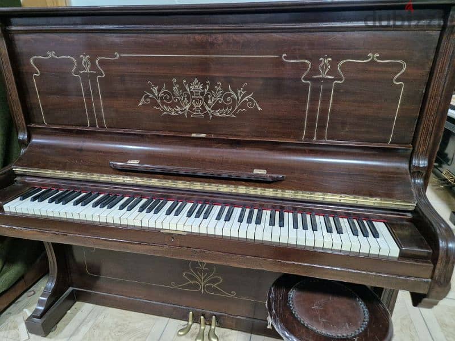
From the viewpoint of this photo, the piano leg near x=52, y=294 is 1.68 m away.
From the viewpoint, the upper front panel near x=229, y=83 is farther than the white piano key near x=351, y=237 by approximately 0.19 m.
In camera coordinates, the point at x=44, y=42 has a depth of 1.44 m.
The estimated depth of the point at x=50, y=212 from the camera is 1.34 m.
